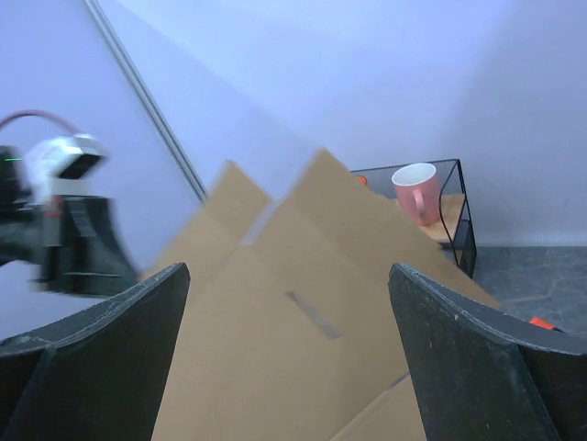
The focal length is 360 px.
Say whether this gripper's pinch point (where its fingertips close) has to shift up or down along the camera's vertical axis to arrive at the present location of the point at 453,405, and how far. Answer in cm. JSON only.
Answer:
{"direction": "down", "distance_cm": 2.6}

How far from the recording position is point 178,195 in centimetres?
114.2

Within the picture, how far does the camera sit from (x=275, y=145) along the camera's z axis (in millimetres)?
960

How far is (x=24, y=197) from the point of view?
0.379 meters

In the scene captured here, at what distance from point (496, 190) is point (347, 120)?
35.9 centimetres

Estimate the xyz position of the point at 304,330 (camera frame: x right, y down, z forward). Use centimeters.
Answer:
(1.1, 10.1, 33.5)

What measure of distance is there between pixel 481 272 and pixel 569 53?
0.428 m

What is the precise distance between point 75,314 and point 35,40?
3.368ft

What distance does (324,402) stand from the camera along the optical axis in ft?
1.098

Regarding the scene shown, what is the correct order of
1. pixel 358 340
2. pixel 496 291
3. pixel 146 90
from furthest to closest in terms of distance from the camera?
pixel 146 90 > pixel 496 291 > pixel 358 340

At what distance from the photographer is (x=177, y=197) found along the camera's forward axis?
113.9 cm

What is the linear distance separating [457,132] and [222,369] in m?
0.646

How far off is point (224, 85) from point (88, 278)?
2.262 feet

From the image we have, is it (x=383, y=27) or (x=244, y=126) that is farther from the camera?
(x=244, y=126)

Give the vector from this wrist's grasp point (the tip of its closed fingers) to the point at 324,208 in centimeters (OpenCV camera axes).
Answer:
(3.0, -3.3, 16.6)

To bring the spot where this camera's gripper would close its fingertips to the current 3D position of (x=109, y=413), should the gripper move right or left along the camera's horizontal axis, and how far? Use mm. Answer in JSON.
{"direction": "left", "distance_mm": 42}

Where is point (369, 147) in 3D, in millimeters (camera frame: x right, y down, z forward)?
(181, -173, 840)

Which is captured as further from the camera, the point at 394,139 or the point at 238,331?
the point at 394,139

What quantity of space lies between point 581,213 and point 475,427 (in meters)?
0.835

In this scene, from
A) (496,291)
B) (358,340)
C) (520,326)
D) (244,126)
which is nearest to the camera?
(520,326)

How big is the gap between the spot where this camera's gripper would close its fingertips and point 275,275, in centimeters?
18.7

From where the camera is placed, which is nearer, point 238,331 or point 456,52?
point 238,331

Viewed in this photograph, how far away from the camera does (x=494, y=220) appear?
31.74 inches

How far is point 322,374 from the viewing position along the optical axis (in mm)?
335

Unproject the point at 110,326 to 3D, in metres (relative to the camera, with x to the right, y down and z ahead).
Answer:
(-0.044, 0.026, 0.087)

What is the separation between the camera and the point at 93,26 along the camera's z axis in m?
0.943

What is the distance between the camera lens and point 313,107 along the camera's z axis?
0.843 metres
